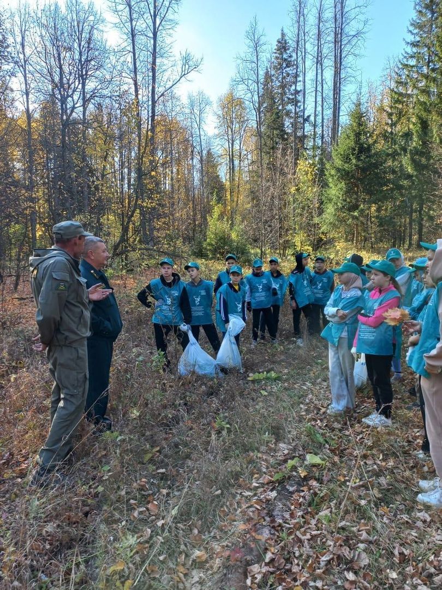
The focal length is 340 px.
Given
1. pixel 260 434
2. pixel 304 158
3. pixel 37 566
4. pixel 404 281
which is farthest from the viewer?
pixel 304 158

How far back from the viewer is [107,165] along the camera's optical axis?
461 inches

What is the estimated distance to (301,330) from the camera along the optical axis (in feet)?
28.0

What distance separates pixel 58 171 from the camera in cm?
1045

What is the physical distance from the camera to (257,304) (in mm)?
7629

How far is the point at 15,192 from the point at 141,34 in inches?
317

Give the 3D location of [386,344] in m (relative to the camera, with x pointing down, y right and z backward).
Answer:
(0.56, 1.85, -3.84)

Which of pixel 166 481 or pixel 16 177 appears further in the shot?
pixel 16 177

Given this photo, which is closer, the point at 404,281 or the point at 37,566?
the point at 37,566

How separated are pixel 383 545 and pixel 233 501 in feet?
4.01

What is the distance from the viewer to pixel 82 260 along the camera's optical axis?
3.96 meters

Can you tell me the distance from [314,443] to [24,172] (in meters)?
11.1

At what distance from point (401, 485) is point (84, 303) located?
3.37 metres

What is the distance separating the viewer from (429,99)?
2039cm

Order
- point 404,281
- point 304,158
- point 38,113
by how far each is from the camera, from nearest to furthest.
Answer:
point 404,281
point 38,113
point 304,158

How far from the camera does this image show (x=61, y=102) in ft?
33.4

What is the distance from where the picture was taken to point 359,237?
1975 centimetres

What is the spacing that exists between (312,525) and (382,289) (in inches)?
100

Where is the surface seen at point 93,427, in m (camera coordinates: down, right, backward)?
(1.37, -1.32, -3.54)

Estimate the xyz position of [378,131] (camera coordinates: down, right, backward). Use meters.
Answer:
(-11.05, 10.68, -23.17)

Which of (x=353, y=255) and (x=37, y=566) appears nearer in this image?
(x=37, y=566)

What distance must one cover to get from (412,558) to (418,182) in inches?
862

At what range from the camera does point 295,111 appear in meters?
22.1
